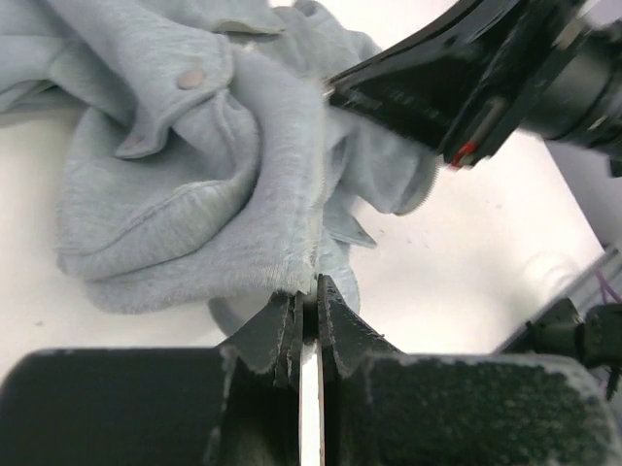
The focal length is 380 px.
**Question:** Range to the surface at (432, 249)?
**Answer:** 524 millimeters.

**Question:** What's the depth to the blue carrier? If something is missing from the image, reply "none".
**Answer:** none

**Question:** Give me the depth of the round snap. If something is missing from the image, reply "none".
**Answer:** 200 millimeters.

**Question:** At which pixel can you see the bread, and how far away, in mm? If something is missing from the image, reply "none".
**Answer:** none

**Question:** Does the surface at (27, 111) fall at a range of less than 200 millimeters from the camera?
**Answer:** No.

